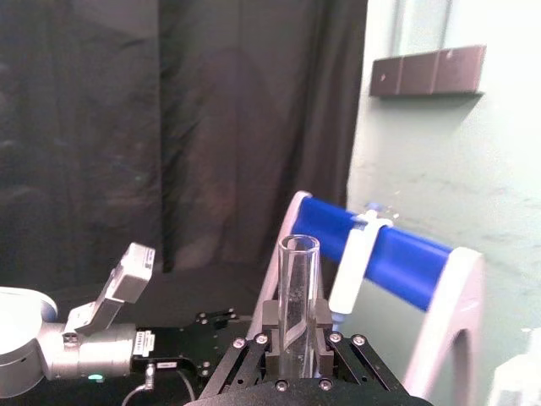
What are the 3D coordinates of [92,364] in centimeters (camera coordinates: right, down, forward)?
(-19.0, 17.3, 35.3)

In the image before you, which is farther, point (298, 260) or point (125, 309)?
point (125, 309)

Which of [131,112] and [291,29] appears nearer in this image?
[131,112]

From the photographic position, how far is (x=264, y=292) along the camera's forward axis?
571mm

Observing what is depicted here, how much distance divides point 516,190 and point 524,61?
23.4 cm

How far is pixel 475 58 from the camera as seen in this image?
62.4 centimetres

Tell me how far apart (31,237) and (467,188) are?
0.91 m

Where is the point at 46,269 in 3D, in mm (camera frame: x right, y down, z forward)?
(-481, 141, 708)

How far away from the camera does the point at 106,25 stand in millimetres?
618

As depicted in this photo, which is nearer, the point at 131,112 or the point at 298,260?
the point at 298,260

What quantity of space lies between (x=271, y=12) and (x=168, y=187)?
0.47 metres

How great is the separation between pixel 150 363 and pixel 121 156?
46.7 centimetres

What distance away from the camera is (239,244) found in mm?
925

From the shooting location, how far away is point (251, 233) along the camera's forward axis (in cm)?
92.3

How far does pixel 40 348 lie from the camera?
1.113 feet

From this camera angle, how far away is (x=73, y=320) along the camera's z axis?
343 millimetres

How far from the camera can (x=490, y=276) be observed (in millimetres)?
675

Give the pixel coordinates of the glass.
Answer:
[297, 297]
